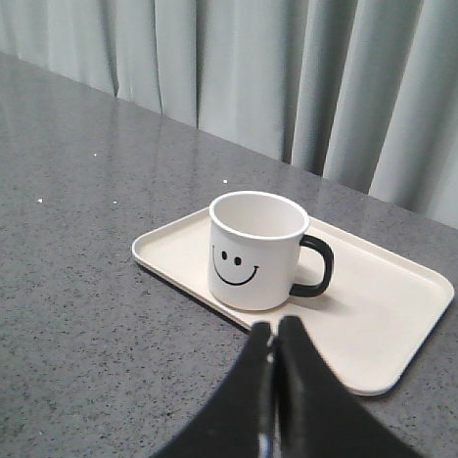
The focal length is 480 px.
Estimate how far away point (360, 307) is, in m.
0.486
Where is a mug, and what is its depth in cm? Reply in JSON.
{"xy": [259, 227], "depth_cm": 49.5}
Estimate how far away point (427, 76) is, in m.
0.639
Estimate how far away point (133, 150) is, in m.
0.768
